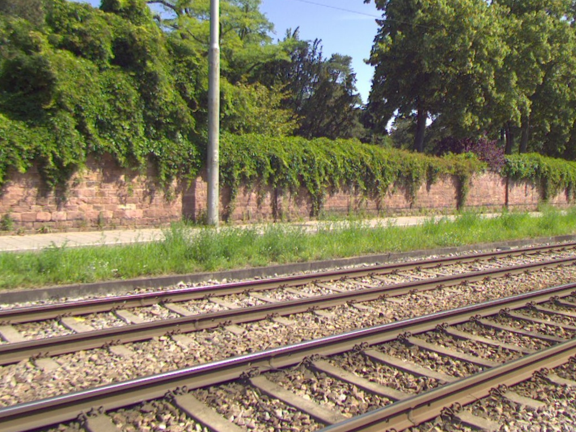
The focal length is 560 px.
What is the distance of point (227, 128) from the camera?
19.7m

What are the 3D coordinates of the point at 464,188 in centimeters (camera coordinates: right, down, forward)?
(800, -120, 2503)

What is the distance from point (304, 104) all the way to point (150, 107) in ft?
52.0

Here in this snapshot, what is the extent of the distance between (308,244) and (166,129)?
21.5 feet

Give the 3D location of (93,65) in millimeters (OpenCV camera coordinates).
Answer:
(-4829, -3611, 14145)

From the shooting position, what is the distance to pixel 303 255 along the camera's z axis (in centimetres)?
1034

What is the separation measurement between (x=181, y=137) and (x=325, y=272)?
7.78 metres

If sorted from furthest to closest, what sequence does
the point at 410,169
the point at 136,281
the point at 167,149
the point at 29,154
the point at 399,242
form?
the point at 410,169 > the point at 167,149 > the point at 29,154 > the point at 399,242 > the point at 136,281

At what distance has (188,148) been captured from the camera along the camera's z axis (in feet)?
50.1

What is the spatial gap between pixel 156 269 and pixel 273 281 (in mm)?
1748

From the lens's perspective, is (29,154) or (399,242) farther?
(29,154)

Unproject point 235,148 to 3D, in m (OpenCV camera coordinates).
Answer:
(-1.52, -1.92, 16.51)

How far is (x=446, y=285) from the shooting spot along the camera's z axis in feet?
28.2

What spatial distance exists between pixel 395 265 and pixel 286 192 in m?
8.36

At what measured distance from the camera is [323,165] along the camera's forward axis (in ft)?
61.7

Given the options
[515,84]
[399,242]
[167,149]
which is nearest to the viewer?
[399,242]

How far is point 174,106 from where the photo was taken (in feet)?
51.4

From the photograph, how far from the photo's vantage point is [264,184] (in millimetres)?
17512

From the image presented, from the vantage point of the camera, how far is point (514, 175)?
90.6ft

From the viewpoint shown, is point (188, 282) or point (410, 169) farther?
point (410, 169)

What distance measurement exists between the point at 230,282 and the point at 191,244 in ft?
4.63

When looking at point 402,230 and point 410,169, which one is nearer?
point 402,230

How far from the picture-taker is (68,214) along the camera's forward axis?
13.9m
